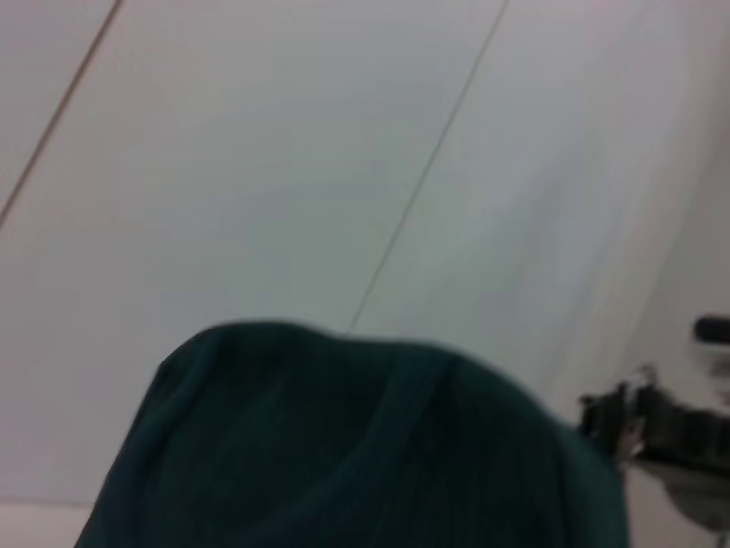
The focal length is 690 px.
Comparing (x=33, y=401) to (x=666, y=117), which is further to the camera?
(x=666, y=117)

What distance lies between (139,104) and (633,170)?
3.273ft

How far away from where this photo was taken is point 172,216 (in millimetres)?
487

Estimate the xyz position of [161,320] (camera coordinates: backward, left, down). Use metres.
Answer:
(-0.511, 0.144, 0.031)

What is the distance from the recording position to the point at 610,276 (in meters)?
1.338

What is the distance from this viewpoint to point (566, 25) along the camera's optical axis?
840mm

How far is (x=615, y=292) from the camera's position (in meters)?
1.396

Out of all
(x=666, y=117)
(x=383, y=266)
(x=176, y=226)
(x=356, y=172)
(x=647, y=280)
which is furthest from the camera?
(x=647, y=280)

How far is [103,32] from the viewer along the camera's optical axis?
0.403 m

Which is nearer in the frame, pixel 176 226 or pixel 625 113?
pixel 176 226

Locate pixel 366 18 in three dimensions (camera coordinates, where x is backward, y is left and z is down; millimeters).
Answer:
(-569, -7, -211)

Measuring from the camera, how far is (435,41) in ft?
2.138

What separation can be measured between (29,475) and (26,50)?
27.7 cm

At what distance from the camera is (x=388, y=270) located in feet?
2.381

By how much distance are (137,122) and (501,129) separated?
0.483m

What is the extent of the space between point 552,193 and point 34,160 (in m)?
0.748

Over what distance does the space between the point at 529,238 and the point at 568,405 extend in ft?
1.882

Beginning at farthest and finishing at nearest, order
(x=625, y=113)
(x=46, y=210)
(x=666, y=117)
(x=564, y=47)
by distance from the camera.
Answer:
1. (x=666, y=117)
2. (x=625, y=113)
3. (x=564, y=47)
4. (x=46, y=210)

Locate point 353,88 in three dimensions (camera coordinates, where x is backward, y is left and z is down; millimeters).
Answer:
(-586, 4, -159)

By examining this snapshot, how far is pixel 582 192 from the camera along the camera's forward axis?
107.2 cm

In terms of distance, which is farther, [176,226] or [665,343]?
[665,343]

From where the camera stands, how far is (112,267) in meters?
0.463

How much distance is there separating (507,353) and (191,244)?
66.7 centimetres
